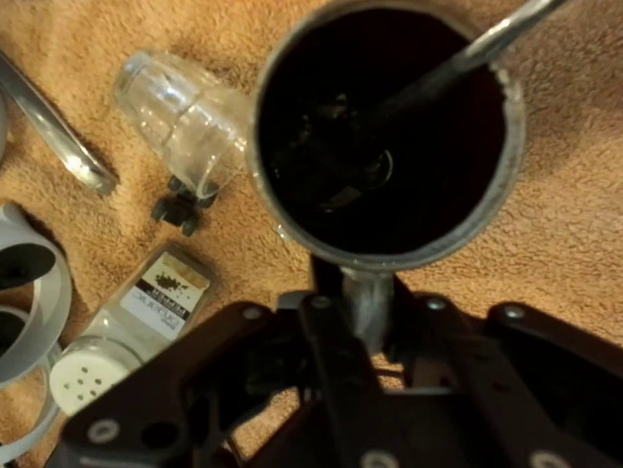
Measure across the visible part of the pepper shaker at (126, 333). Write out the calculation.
Real size: about 10.0 cm
Edges: (55, 404), (197, 264)
Apparent size = sqrt((197 - 55)^2 + (404 - 264)^2) = 199 px
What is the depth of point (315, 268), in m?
0.154
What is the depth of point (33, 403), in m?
0.338
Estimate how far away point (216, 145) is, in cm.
21.7
